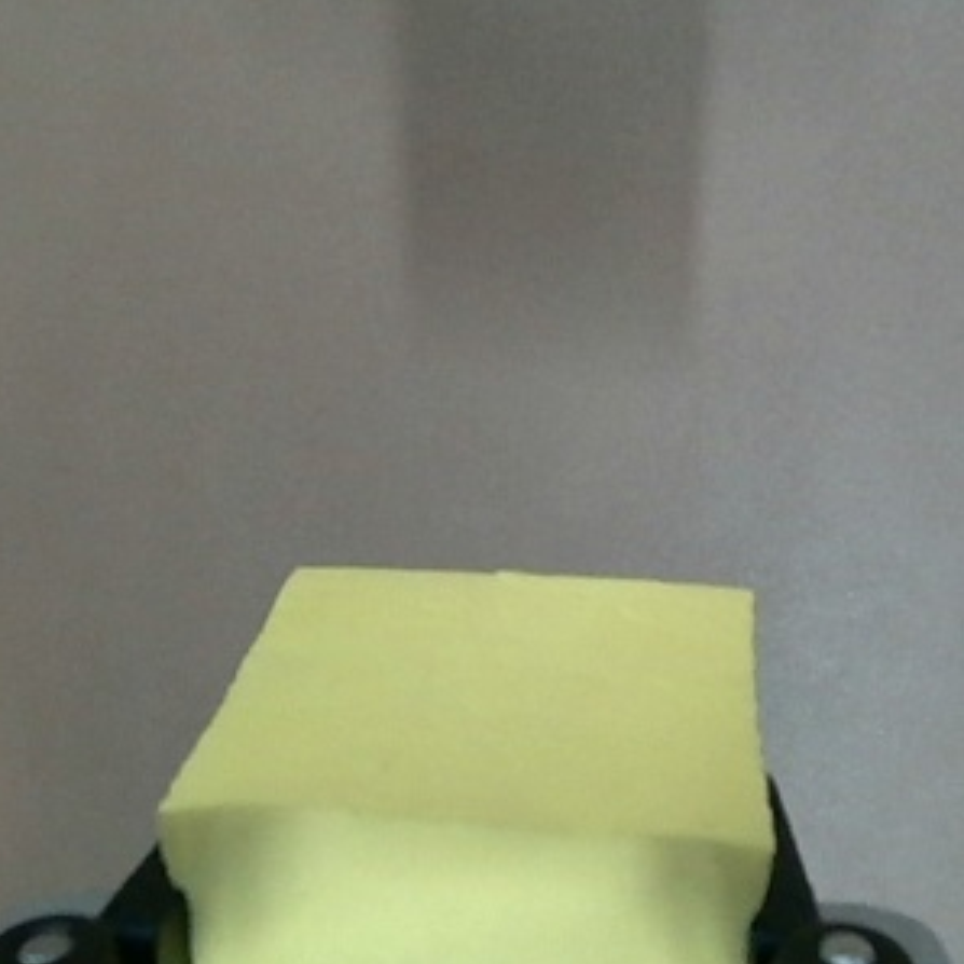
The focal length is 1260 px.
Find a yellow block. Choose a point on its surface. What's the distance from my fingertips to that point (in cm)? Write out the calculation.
Where the fingertips would meet: at (491, 872), depth ≈ 16.4 cm
Yellow block: at (470, 839), depth ≈ 12.2 cm
Ahead = object depth - fingertip depth = 12.2 - 16.4 = -4.2 cm
Right of the fingertips ≈ 0.1 cm
Down from the fingertips ≈ -1.9 cm
Distance = √(ahead² + right² + down²) = √((-4.2)² + 0.1² + (-1.9)²) = 4.6 cm
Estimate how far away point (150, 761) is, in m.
0.358
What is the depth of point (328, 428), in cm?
32.0
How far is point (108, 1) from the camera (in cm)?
29.6
